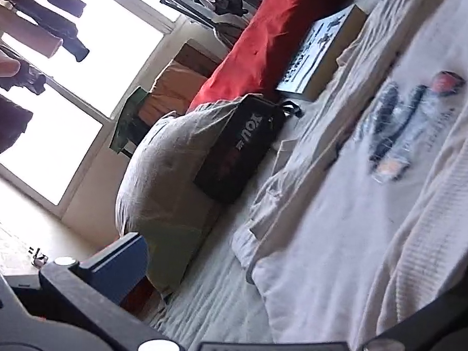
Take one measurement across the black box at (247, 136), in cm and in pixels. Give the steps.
Physical span: about 21.5 cm
Opposite edges: (205, 194), (274, 101)
Apparent span = sqrt((274 - 205)^2 + (194 - 101)^2) = 116 px
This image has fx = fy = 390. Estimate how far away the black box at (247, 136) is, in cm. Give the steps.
Distance = focal length * physical span / apparent span = 390 * 21.5 / 116 = 72.3 cm
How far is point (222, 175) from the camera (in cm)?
70.8
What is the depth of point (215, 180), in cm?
70.9
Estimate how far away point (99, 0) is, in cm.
244.2
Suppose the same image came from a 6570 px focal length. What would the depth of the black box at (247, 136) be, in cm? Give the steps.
Distance = focal length * physical span / apparent span = 6570 * 21.5 / 116 = 1217.7 cm
